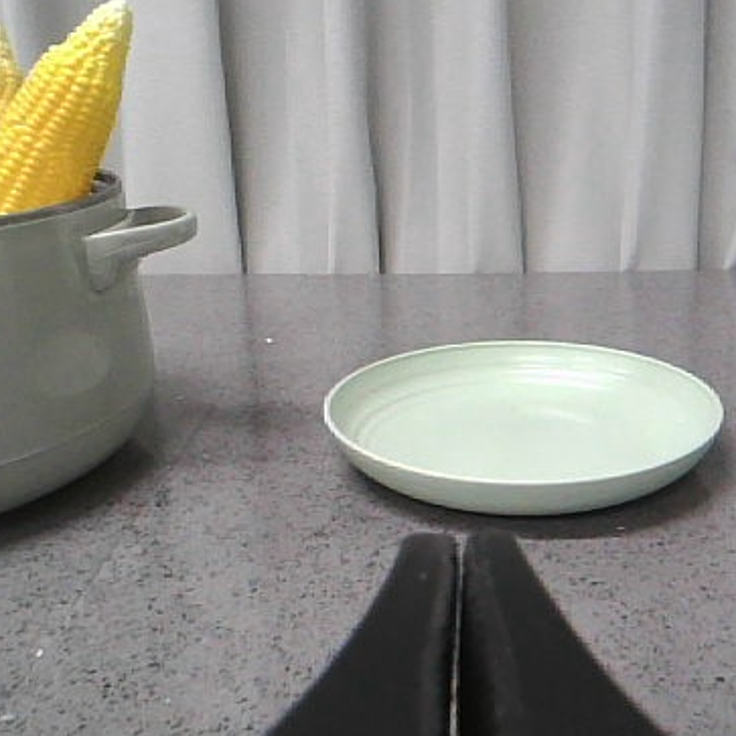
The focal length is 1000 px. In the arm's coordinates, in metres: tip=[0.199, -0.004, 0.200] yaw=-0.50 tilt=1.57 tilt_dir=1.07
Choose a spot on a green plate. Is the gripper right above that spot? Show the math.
Green plate: at (524, 424)
Spot straight below the gripper: below the picture
Gap right in the picture: about 0.033 m
Gap up in the picture: about 0.376 m
Picture right, in the arm's axes = (cos(yaw), sin(yaw)) = (cos(-0.50), sin(-0.50)) = (0.878, -0.479)
Picture up, in the arm's axes = (-sin(yaw), cos(yaw)) = (0.479, 0.878)
Move = gap right * picture right + gap up * picture up = 0.033 * (0.878, -0.479) + 0.376 * (0.479, 0.878) = (0.209, 0.314) m
Target = tip + move = (0.199, -0.004) + (0.209, 0.314) = (0.408, 0.310) m
Length of the move = sqrt(0.209^2 + 0.314^2) = 0.377 m
Lined up (within 0.02 m)? 0.377 >= 0.02, so no
